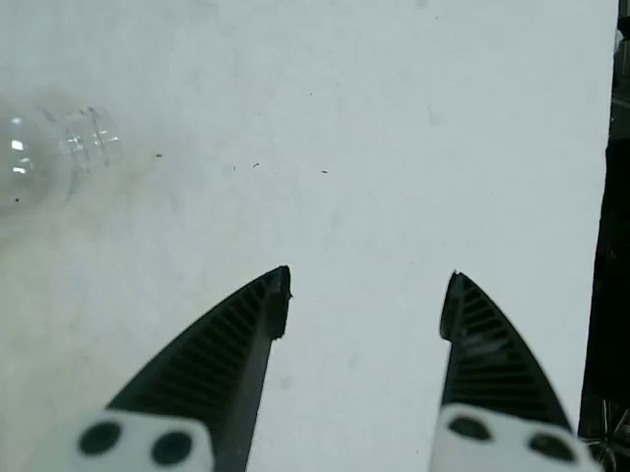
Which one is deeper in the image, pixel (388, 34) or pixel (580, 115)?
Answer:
Pixel (580, 115)
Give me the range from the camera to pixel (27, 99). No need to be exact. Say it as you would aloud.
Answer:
Sixteen centimetres
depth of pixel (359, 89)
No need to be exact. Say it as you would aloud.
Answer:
Twenty-four centimetres
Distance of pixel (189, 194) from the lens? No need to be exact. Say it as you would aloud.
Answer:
Nineteen centimetres
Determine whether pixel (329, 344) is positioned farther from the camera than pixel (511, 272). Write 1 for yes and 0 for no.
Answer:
0
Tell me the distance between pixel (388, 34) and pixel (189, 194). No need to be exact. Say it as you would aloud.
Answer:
Fourteen centimetres
